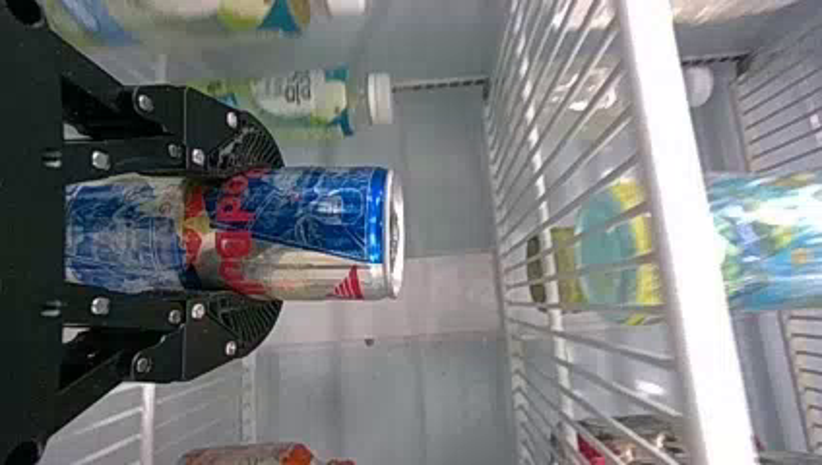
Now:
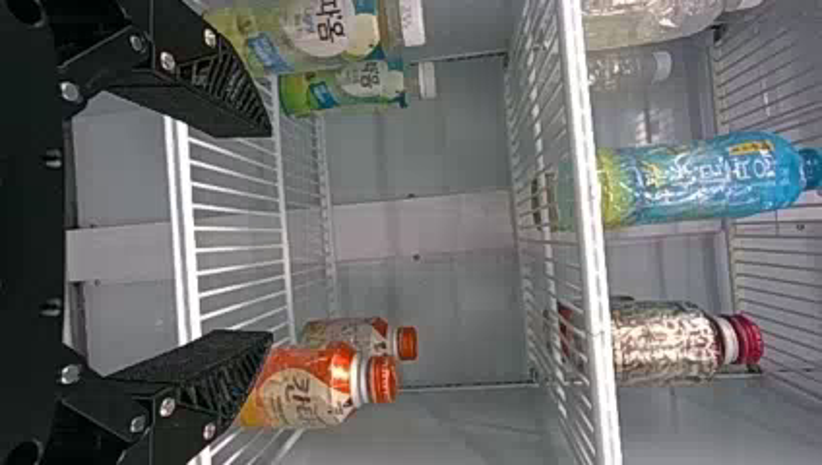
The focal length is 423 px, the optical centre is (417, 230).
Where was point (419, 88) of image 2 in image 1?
[369, 107]
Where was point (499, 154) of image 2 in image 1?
[478, 206]
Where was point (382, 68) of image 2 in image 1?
[317, 78]
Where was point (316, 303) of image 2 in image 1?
[226, 406]
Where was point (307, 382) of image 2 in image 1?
out of view
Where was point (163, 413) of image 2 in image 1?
on the gripper
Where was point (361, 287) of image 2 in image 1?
[291, 384]
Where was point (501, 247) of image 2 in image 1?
[482, 329]
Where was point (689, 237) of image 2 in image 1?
hidden
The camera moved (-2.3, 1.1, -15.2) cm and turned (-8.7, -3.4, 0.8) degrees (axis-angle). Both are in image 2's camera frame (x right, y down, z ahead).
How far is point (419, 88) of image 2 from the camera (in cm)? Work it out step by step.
Same point in image 1: (369, 107)
Lens distortion: small
Without the rotation = (369, 107) rotated by (8.7, 3.4, -0.8) degrees = (390, 35)
Shift in y = 35 - 88 = -53 px
Pixels from centre = 35 - 230 = -195 px
Depth = (focal length × move down - pixels from centre × move ahead) / shift = (423 × 1.1 - (-195) × (-15.2)) / (-53) = (465.3 - 2964) / (-53) = -2498.7 / (-53) = 47.1 cm
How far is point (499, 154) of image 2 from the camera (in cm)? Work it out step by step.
Same point in image 1: (478, 206)
Lens distortion: small
Without the rotation = (478, 206) rotated by (8.7, 3.4, -0.8) degrees = (505, 139)
Shift in y = 139 - 154 = -15 px
Pixels from centre = 139 - 230 = -91 px
Depth = (focal length × move down - pixels from centre × move ahead) / shift = (423 × 1.1 - (-91) × (-15.2)) / (-15) = (465.3 - 1383.2) / (-15) = -917.9 / (-15) = 61.2 cm
